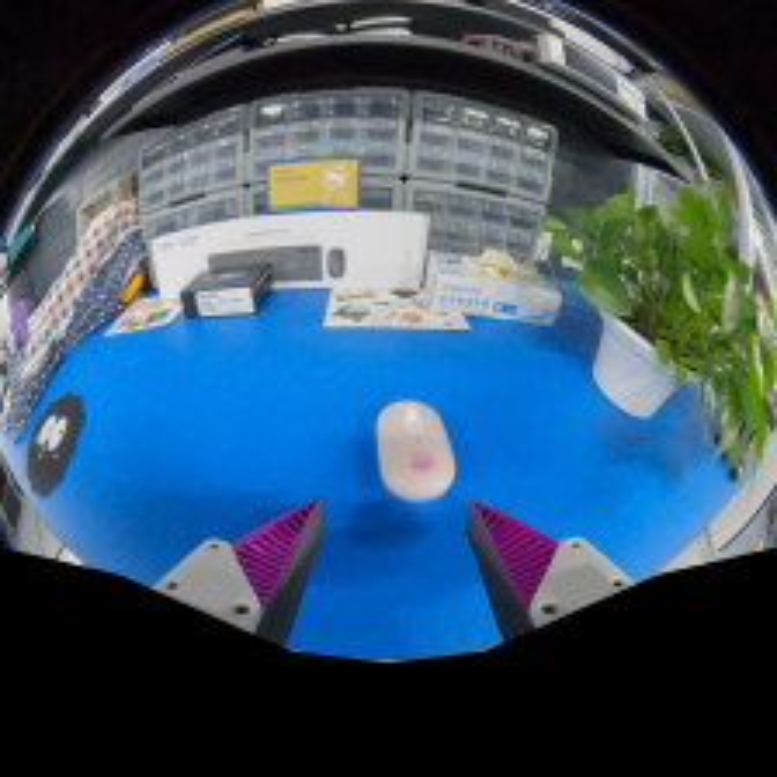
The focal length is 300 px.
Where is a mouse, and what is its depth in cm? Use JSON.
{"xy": [414, 445], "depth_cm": 23.2}
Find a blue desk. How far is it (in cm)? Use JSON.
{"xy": [209, 435], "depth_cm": 25.8}
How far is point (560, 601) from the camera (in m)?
0.06
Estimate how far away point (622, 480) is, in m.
0.24
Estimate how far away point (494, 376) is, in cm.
35.5
